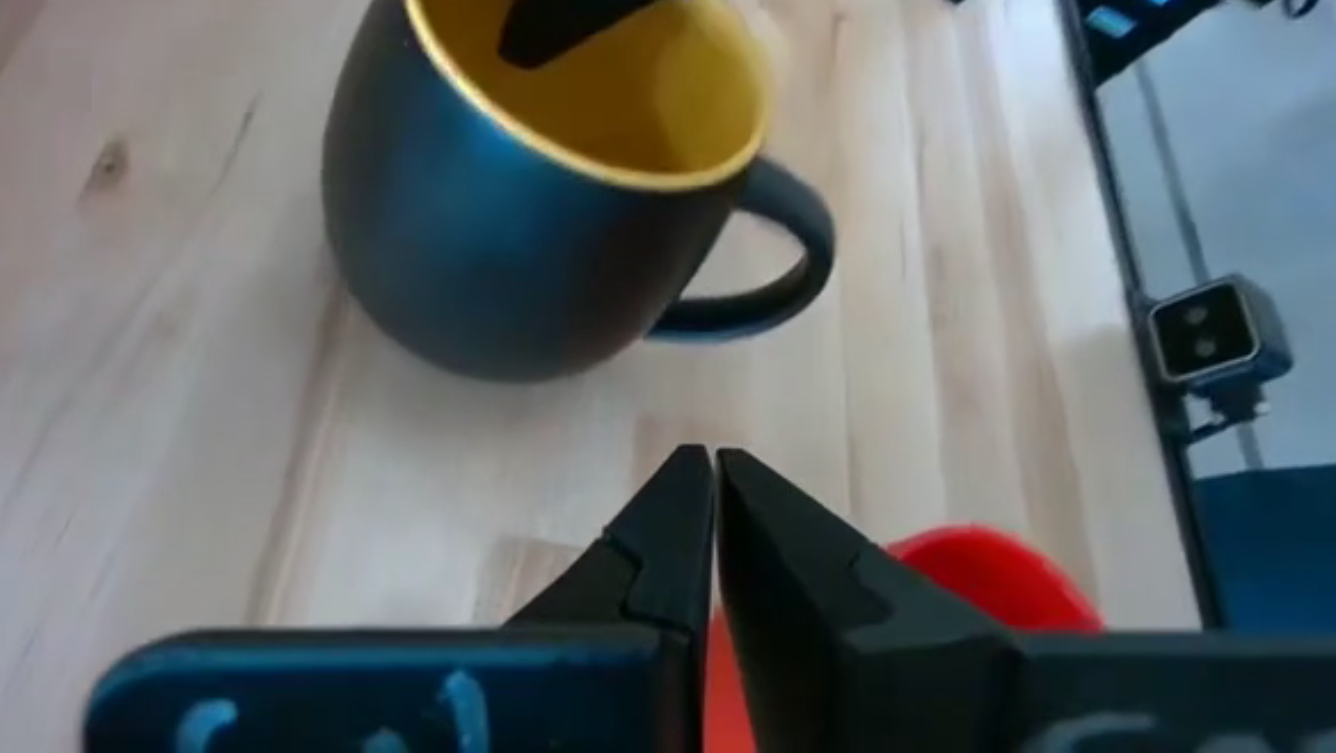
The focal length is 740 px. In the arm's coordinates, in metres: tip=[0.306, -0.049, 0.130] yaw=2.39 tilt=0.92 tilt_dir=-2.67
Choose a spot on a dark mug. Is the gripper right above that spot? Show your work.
Dark mug: pixel (536, 188)
Going straight down, the gripper lands at: (504, 612)
Offset right in the picture ~ -0.027 m (measured in the arm's xy plane; from this camera angle, the point appears right of the landing spot)
Offset up in the picture ~ 0.058 m
Picture right, in the arm's axes = (cos(yaw), sin(yaw)) = (cos(2.39), sin(2.39)) = (-0.731, 0.683)
Picture up, in the arm's axes = (-sin(yaw), cos(yaw)) = (-0.683, -0.731)
Move = offset right * picture right + offset up * picture up = -0.027 * (-0.731, 0.683) + 0.058 * (-0.683, -0.731) = (-0.020, -0.061) m
Goal = tip + move = (0.306, -0.049) + (-0.020, -0.061) = (0.286, -0.110) m
Distance to move = sqrt((-0.020)**2 + (-0.061)**2) = 0.064 m
Lined up (within 0.02 m)? 0.064 >= 0.02, so no
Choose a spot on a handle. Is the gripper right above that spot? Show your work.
Handle: pixel (781, 200)
Going straight down, the gripper lands at: (504, 612)
Offset right in the picture ~ 0.036 m
Offset up in the picture ~ 0.083 m
Picture right, in the arm's axes = (cos(yaw), sin(yaw)) = (cos(2.39), sin(2.39)) = (-0.731, 0.683)
Picture up, in the arm's axes = (-sin(yaw), cos(yaw)) = (-0.683, -0.731)
Move = offset right * picture right + offset up * picture up = 0.036 * (-0.731, 0.683) + 0.083 * (-0.683, -0.731) = (-0.083, -0.036) m
Goal = tip + move = (0.306, -0.049) + (-0.083, -0.036) = (0.223, -0.085) m
Distance to move = sqrt((-0.083)**2 + (-0.036)**2) = 0.090 m
Lined up (within 0.02 m)? 0.090 >= 0.02, so no
